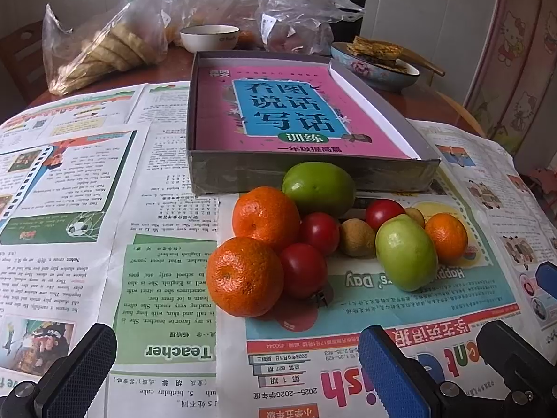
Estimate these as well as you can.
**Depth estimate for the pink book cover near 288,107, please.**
30.9 centimeters

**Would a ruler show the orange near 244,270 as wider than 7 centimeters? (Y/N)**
N

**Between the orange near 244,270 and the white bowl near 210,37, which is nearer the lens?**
the orange

